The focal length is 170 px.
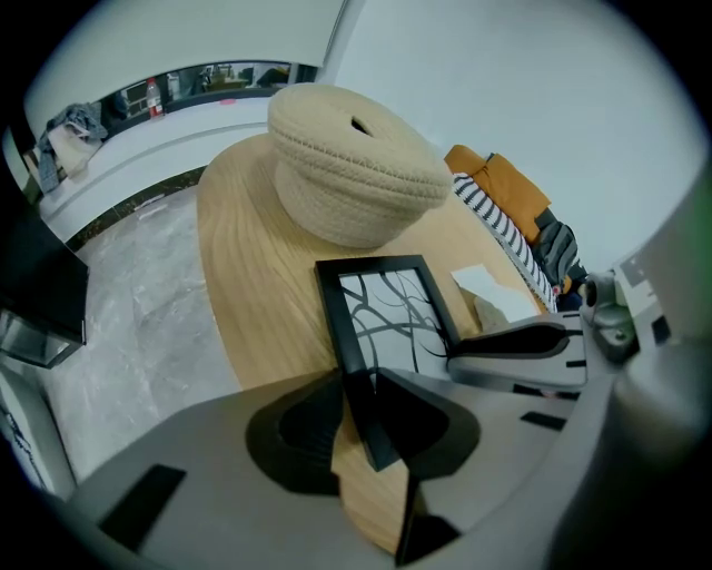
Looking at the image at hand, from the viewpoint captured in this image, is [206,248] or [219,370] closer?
[219,370]

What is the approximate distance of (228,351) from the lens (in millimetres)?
89

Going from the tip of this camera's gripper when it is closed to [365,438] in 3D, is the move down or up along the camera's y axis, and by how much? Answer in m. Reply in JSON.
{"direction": "down", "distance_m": 0.053}

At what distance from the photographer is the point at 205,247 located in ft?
0.360

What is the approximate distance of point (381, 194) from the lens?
0.084 m

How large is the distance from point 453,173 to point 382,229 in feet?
3.189

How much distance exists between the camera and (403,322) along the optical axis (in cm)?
12.9

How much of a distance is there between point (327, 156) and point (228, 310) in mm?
113

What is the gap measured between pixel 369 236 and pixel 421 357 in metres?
0.105

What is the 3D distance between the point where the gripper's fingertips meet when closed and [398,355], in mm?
24

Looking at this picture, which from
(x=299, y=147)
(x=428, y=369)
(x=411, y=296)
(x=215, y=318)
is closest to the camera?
(x=299, y=147)

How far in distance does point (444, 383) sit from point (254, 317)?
119mm

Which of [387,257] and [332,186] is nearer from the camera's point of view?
[332,186]

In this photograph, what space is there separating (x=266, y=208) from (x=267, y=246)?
0.048m

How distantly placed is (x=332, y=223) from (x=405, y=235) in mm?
108

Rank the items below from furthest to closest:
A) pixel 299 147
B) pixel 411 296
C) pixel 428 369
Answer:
pixel 411 296 > pixel 428 369 > pixel 299 147

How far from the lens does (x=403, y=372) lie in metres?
0.093

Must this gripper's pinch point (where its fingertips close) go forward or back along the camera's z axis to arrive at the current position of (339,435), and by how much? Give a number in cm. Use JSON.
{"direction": "back", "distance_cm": 2.5}

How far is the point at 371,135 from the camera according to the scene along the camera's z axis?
4.98 inches

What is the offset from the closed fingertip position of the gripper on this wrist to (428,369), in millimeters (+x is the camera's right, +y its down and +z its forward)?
(49, 12, 8)

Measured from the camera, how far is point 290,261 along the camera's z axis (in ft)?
0.424

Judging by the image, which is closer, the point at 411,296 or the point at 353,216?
the point at 353,216

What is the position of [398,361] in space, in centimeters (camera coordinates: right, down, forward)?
(3.1, 5.4, 11.3)

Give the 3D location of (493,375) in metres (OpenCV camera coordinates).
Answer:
(0.087, 0.056, 0.080)

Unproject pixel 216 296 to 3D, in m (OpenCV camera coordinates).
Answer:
(-0.099, 0.007, 0.099)

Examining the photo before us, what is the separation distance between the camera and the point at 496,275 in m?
0.237

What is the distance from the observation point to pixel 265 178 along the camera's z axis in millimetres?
163
